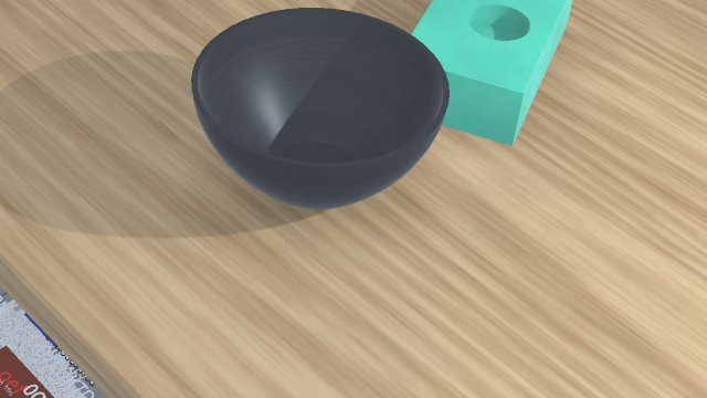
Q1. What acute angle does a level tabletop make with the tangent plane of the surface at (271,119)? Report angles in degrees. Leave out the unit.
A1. 48

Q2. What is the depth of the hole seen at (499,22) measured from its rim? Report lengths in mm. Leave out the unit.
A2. 16

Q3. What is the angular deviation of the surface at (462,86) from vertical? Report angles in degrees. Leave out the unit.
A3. 0

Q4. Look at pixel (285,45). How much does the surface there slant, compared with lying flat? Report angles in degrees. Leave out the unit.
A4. 68

